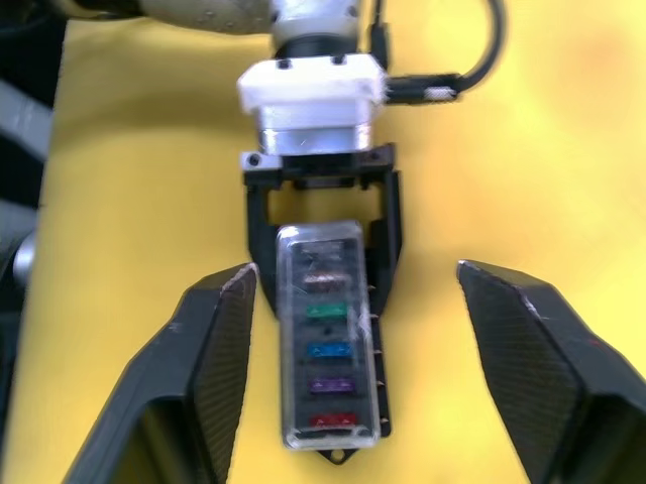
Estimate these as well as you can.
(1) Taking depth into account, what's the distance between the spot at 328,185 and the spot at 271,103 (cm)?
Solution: They're about 8.9 centimeters apart.
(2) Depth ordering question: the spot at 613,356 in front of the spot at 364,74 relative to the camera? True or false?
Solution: True.
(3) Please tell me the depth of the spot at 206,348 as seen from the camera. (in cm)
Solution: 6.5 centimeters or so.
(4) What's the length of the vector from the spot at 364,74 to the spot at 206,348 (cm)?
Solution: I get 10.3 centimeters.
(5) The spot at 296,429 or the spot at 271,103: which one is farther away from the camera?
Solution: Probably the spot at 296,429.
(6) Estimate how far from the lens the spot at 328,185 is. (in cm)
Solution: Approximately 22.2 centimeters.
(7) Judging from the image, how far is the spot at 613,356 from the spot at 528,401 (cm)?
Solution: They're about 1.7 centimeters apart.
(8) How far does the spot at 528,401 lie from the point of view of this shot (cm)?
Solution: About 7.1 centimeters from the camera.
